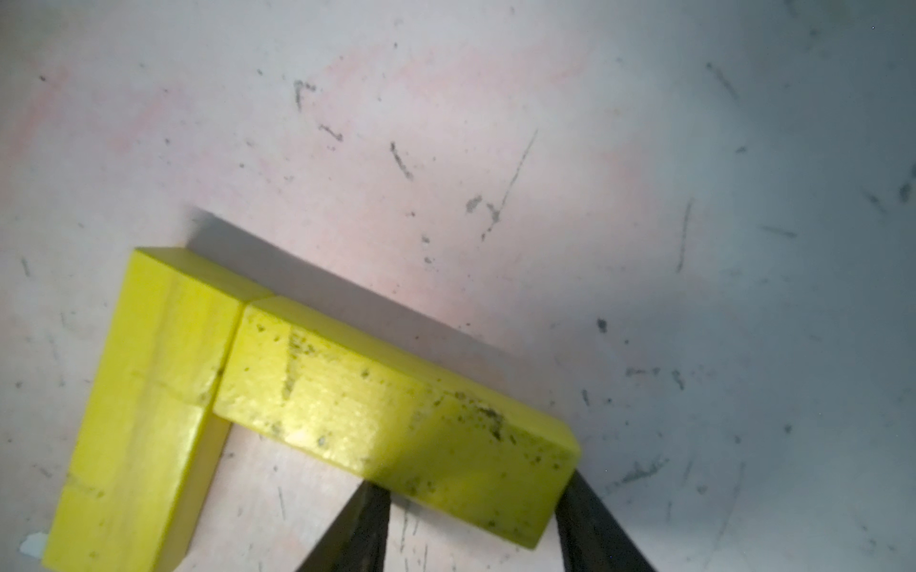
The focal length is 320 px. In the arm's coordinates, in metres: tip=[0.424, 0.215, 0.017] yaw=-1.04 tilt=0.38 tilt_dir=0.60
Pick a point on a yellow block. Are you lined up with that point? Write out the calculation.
Yellow block: at (397, 421)
Going straight down, the gripper lands at: (464, 479)
Offset right in the image ≈ -0.016 m
Offset up in the image ≈ 0.021 m
Image right, in the arm's axes = (cos(yaw), sin(yaw)) = (cos(-1.04), sin(-1.04)) = (0.506, -0.862)
Image up, in the arm's axes = (-sin(yaw), cos(yaw)) = (0.862, 0.506)
Move = offset right × image right + offset up × image up = -0.016 × (0.506, -0.862) + 0.021 × (0.862, 0.506) = (0.010, 0.024) m
New position = tip + move = (0.424, 0.215) + (0.010, 0.024) = (0.434, 0.239) m
Distance to move = √(0.010² + 0.024²) = 0.026 m
Lined up (within 0.02 m)? 0.026 ≥ 0.02, so no
